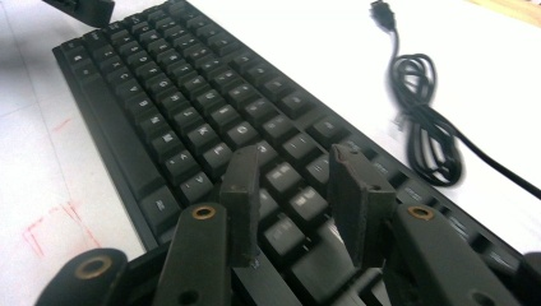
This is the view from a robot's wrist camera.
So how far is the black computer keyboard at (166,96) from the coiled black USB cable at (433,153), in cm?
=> 17.4
